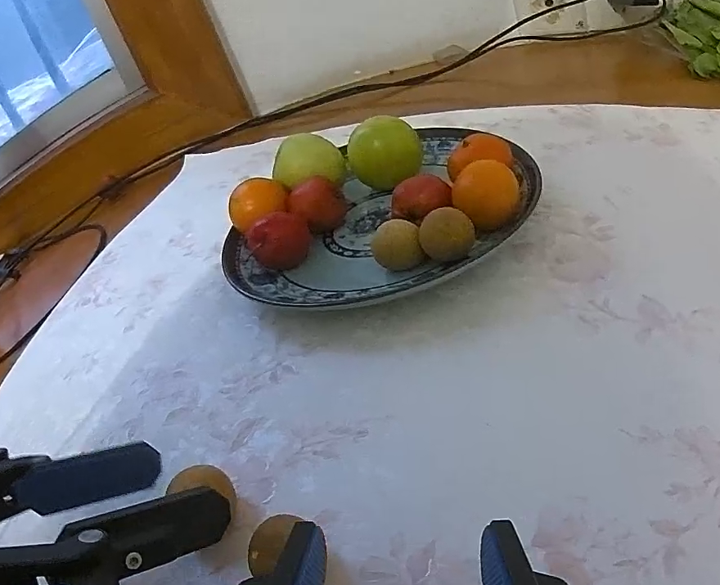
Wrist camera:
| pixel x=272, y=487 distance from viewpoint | 17.3 centimetres |
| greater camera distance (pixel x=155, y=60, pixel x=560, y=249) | Pixel x=155, y=60 |
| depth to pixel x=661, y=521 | 11.8 centimetres |
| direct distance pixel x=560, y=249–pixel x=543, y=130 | 14.8 centimetres |
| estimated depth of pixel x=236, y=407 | 21.0 centimetres |
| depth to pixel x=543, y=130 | 33.2 centimetres |
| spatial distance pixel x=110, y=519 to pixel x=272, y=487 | 7.0 centimetres |
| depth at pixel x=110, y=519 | 11.4 centimetres |
